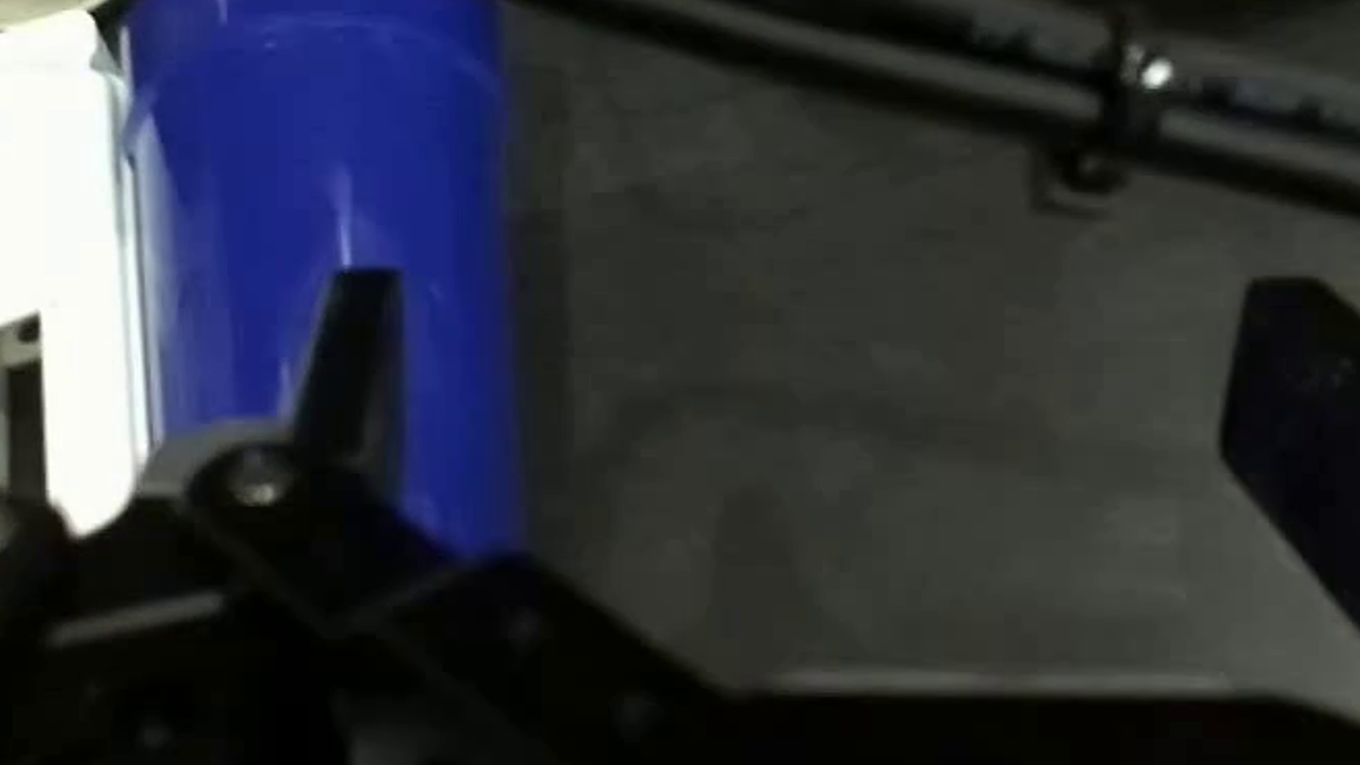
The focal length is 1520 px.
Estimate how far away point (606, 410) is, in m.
0.340
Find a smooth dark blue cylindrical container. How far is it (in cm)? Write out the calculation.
Pixel: (317, 69)
Endpoints: (146, 251), (503, 236)
Size in the image = √((503 − 146)² + (251 − 236)²) = 357 px
Physical size ≈ 7.3 cm
Distance from the camera = focal length × physical size ÷ size in the image = 1520 × 7.3 ÷ 357 = 31.1 cm
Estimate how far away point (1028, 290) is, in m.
0.339
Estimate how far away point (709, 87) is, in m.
0.385
